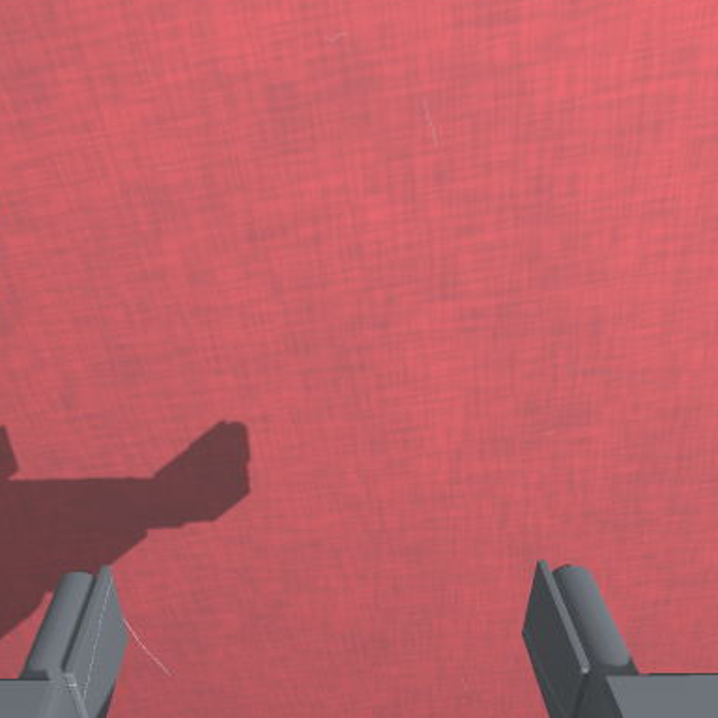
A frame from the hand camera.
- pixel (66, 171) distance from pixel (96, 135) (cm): 1.6
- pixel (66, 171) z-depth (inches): 8.0
